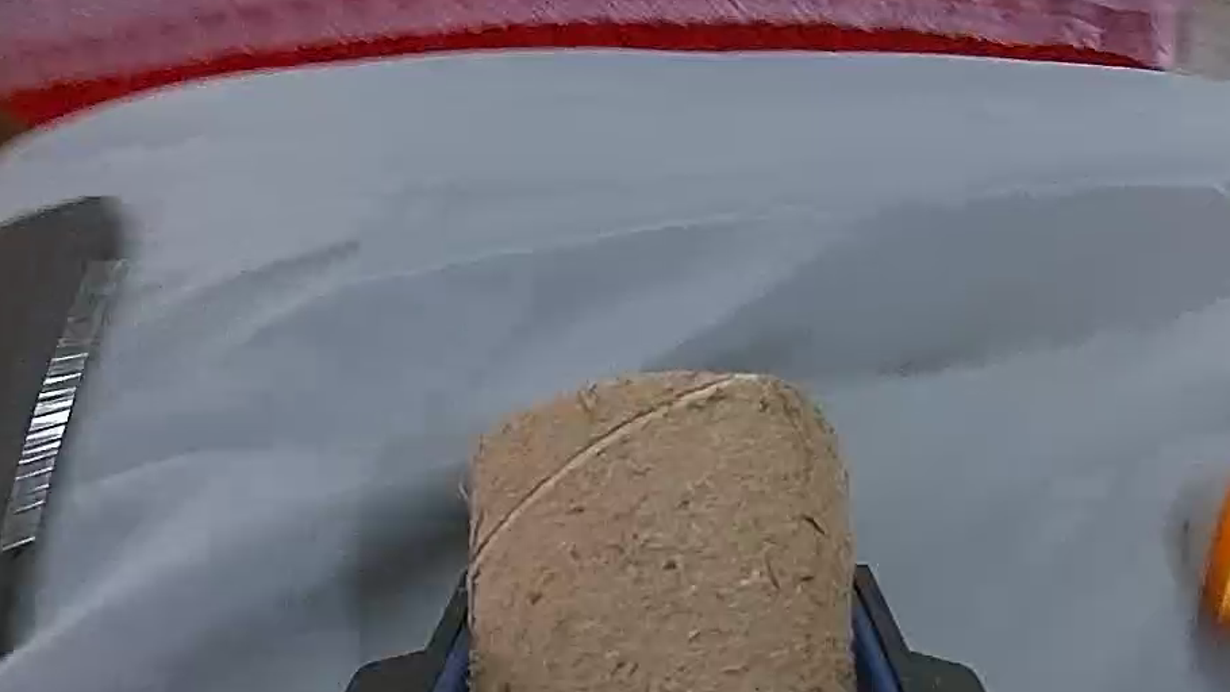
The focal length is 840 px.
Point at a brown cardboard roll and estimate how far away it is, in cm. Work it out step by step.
Pixel: (658, 529)
Opposite edges: (469, 606), (849, 593)
Apparent span = sqrt((849 - 469)**2 + (606 - 593)**2) = 380 px
Real span ~ 4.6 cm
Depth = focal length * real span / apparent span = 840 * 4.6 / 380 = 10.2 cm
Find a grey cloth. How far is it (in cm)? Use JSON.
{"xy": [1041, 291], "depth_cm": 18.4}
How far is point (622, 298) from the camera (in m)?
0.180
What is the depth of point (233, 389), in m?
0.173
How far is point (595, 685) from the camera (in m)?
0.089
